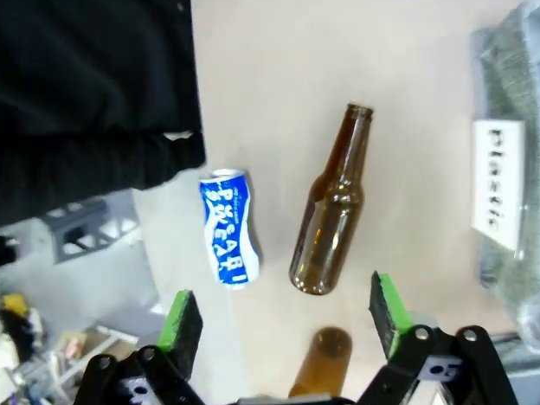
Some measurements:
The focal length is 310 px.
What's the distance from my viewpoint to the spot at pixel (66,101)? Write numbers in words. eleven inches
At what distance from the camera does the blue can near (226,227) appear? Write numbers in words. thirteen inches
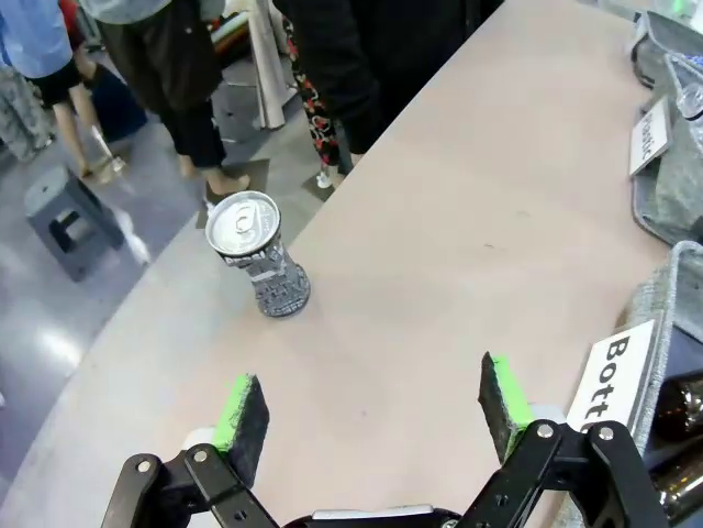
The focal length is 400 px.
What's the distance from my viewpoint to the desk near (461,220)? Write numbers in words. fifteen inches
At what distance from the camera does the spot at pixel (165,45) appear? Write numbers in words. thirty-seven inches
